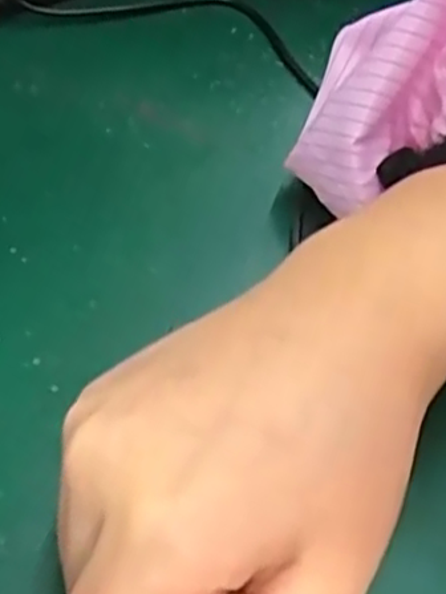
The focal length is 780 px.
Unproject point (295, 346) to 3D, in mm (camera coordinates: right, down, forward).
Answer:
(16, 11, 179)

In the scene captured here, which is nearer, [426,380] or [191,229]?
[426,380]

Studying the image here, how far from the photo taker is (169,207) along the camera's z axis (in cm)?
29.3

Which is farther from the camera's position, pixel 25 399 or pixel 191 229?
pixel 191 229

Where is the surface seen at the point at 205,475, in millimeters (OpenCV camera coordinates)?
(-4, 33, 153)

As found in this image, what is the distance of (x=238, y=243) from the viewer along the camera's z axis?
11.35 inches

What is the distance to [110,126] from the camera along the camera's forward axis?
31.6 centimetres

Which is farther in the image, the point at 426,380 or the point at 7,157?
the point at 7,157

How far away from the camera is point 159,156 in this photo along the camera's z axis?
0.309 metres

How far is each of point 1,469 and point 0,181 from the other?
117 mm

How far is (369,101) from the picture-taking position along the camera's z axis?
257 mm

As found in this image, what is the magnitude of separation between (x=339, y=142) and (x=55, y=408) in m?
0.127

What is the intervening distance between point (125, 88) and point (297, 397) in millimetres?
205

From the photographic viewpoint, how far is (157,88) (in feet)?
1.085

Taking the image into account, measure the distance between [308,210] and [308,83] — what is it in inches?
3.27

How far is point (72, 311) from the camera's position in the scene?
0.263 m

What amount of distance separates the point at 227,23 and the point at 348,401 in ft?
0.817

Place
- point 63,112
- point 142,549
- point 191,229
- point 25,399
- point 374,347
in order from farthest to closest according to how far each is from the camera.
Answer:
point 63,112, point 191,229, point 25,399, point 374,347, point 142,549

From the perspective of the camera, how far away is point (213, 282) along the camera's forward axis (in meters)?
0.279

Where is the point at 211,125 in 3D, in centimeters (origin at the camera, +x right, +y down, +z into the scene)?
(-0.5, -7.2, 32.3)

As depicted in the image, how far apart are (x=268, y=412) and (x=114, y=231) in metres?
0.138

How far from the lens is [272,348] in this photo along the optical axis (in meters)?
0.178

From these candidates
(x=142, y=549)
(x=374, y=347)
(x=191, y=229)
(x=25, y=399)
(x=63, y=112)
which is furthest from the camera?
(x=63, y=112)
